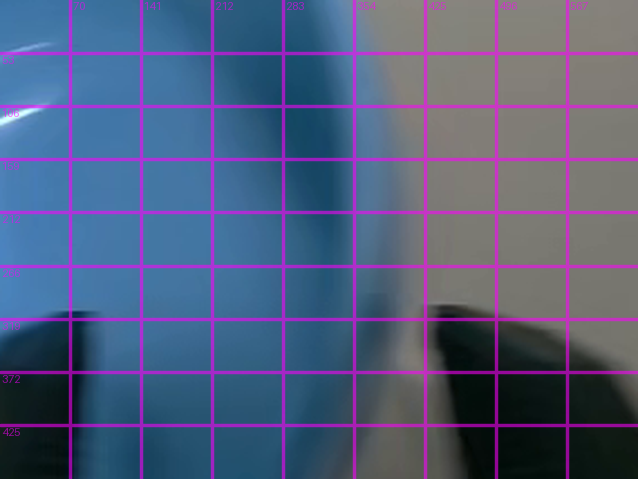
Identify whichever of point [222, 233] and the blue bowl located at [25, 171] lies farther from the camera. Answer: The blue bowl located at [25, 171] is the more distant one.
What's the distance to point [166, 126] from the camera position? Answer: Depth: 6.3 inches.
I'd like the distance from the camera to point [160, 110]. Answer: Maybe 6.4 inches.
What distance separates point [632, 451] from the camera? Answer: I'd say 3.0 inches.
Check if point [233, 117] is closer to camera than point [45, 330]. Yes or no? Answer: no
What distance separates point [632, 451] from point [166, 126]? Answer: About 4.2 inches, straight-line.
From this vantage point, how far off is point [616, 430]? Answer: Looks like 3.1 inches.
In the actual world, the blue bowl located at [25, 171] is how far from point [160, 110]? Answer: Straight line: 1.4 inches.
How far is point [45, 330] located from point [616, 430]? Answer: The distance is about 2.2 inches.
